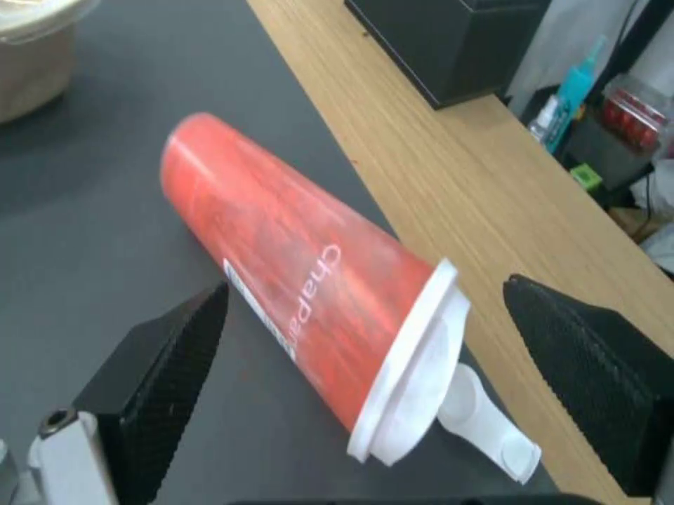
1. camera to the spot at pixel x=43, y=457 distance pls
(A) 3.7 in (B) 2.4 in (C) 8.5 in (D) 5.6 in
B
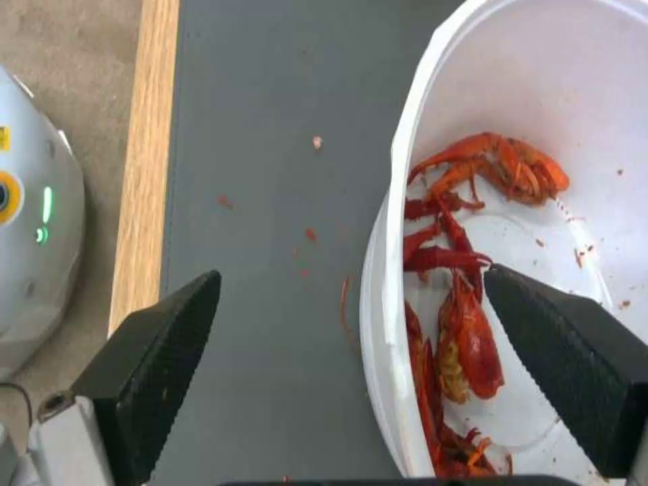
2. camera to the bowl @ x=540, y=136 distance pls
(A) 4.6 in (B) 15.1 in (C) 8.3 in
C
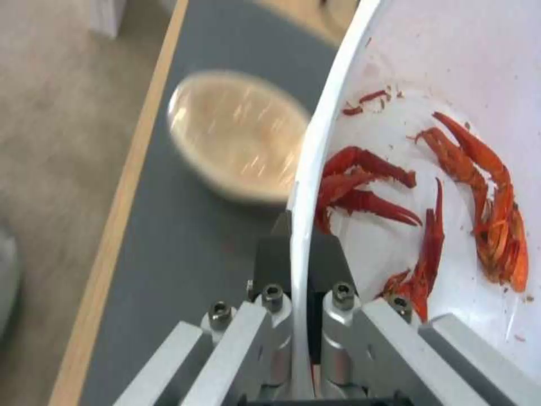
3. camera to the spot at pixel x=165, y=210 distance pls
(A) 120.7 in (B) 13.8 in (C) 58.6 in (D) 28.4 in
B
